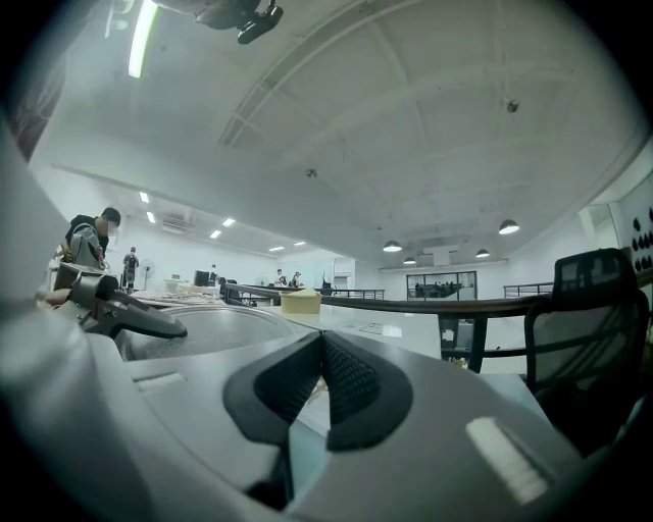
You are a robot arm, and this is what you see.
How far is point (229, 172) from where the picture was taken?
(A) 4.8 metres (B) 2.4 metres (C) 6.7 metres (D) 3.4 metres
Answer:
B
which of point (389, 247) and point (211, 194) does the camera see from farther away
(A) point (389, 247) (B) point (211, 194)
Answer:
A
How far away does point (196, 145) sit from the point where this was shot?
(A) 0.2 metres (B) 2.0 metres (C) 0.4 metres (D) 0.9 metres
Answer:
B
